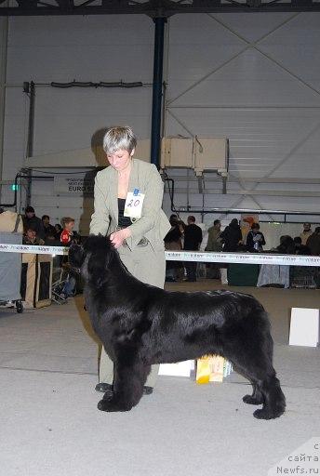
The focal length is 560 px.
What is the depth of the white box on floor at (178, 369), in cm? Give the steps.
Edges: (158, 369), (194, 368)
True span ≈ 24.5 cm
Span in pixels = √((194 - 158)² + (369 - 368)²) = 36 px
Depth = focal length × true span / span in pixels = 560 × 24.5 / 36 = 381.1 cm
